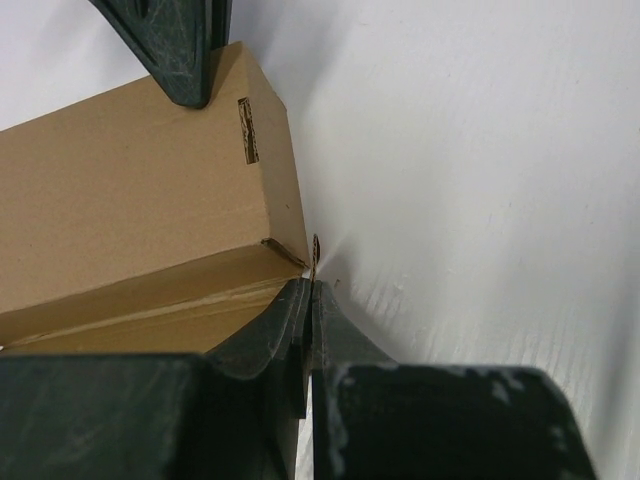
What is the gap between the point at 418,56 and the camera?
0.650ft

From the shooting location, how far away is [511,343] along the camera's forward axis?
15.4cm

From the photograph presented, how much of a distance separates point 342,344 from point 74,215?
138mm

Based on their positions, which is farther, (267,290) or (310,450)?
(267,290)

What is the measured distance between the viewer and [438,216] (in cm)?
17.5

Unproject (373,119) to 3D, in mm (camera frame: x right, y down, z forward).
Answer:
(25, -62, 195)

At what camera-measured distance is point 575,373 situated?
146 millimetres

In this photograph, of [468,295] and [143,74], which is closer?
[468,295]

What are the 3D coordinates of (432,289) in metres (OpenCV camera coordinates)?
(0.046, 0.019, 0.167)

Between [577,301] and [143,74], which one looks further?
[143,74]

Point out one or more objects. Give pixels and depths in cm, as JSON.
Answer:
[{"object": "box", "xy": [131, 191], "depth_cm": 15.8}]

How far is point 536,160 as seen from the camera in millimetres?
170

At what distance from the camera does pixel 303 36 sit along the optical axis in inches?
8.69

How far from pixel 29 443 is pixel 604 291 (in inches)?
7.01

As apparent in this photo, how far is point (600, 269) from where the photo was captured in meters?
0.152

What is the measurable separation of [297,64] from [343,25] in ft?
0.109

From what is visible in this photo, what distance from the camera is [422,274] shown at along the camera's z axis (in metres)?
0.170

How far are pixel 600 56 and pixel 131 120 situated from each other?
21.0 cm
